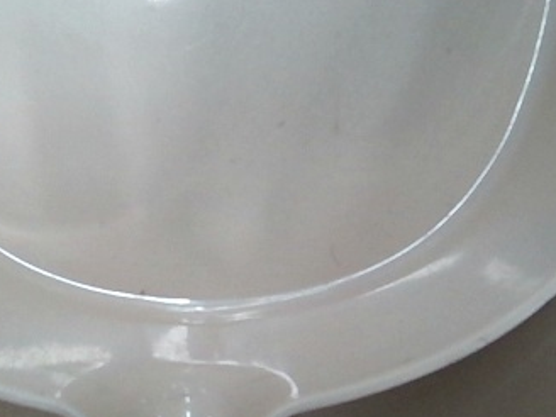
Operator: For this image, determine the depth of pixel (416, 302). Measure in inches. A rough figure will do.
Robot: 7 inches
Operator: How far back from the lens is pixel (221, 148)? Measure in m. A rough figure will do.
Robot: 0.20 metres
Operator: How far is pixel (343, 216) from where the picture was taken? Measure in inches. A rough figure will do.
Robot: 8 inches
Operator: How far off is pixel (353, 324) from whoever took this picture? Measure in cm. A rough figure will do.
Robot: 17 centimetres
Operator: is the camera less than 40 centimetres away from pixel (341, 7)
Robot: Yep
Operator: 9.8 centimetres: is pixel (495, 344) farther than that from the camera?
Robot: Yep
